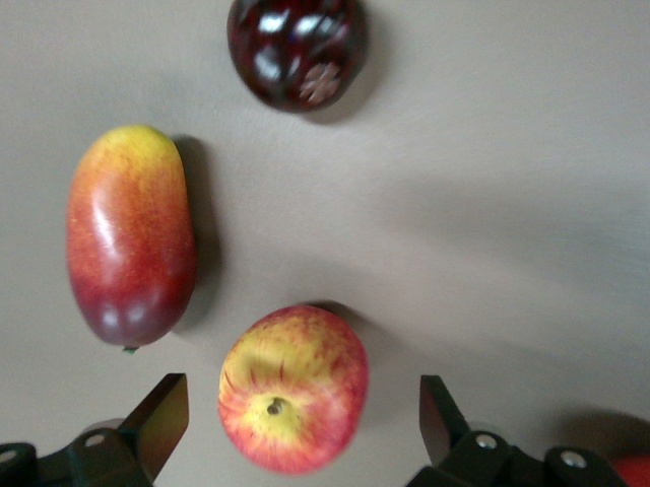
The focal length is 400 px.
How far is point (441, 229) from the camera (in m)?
0.200
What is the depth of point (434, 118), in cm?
19.1
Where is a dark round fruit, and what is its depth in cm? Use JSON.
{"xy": [296, 52], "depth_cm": 15.5}
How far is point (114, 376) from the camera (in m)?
0.279
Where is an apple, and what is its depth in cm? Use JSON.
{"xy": [291, 388], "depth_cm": 16.7}
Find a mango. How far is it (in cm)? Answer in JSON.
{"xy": [131, 234], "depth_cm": 18.9}
